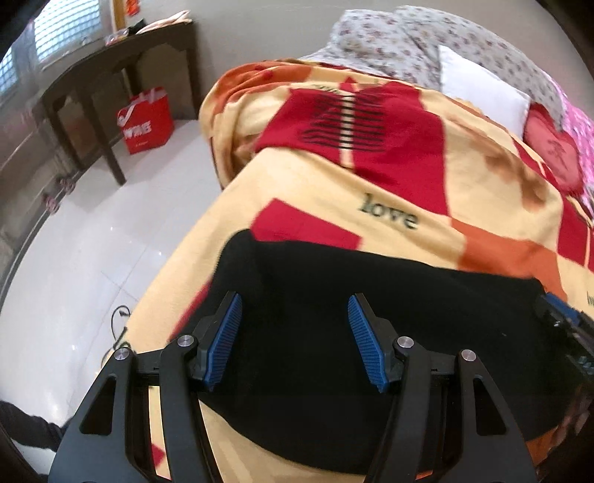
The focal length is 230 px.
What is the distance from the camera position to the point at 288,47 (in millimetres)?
878

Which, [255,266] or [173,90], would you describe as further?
[173,90]

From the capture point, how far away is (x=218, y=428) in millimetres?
100

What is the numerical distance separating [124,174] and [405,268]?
149.3 centimetres

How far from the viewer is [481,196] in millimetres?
202

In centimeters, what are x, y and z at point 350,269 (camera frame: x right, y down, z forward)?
(3.3, 1.6, 13.2)

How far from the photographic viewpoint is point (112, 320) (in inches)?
23.24

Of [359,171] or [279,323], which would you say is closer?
[279,323]

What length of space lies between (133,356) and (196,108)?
5.792 feet

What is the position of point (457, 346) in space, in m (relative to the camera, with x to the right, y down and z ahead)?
(0.112, 0.070, 0.114)

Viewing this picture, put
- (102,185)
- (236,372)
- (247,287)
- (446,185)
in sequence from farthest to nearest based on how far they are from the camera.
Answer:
(102,185), (446,185), (247,287), (236,372)

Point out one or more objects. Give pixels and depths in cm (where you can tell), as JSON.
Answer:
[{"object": "dark wooden table", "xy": [111, 74]}, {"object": "white tiled floor", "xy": [93, 260]}, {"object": "red bag", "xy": [147, 121], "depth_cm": 103.1}]

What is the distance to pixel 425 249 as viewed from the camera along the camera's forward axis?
174mm

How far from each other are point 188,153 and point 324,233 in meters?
1.23

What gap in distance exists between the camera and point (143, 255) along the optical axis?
74.8 centimetres

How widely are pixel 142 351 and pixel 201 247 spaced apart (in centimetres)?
9.5

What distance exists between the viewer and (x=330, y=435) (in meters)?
0.09

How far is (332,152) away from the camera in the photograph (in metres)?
0.24
